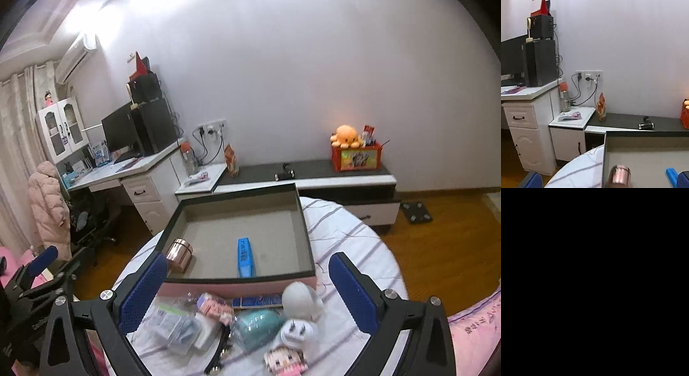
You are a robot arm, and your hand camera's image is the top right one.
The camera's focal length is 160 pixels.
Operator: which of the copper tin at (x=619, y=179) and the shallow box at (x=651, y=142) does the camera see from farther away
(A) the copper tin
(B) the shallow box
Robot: (B)
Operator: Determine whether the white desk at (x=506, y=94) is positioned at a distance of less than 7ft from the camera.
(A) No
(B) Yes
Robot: (B)
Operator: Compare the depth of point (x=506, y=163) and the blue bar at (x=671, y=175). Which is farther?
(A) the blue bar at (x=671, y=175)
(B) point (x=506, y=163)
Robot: (B)
